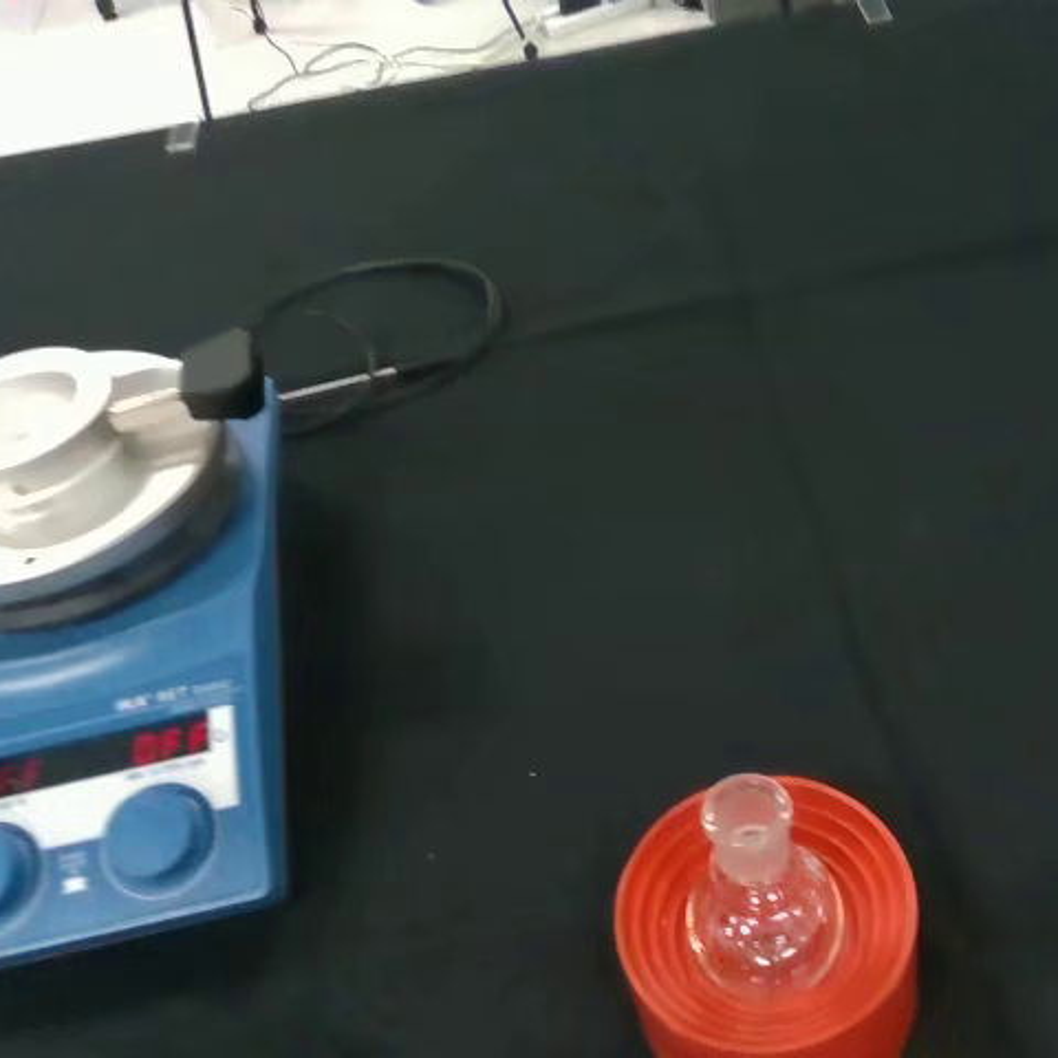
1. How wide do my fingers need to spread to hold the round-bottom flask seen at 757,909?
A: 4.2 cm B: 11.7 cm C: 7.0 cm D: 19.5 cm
A
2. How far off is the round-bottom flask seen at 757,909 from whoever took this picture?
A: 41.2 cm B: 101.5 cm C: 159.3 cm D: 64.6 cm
A
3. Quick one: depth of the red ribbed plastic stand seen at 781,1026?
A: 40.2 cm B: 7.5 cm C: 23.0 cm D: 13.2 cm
A
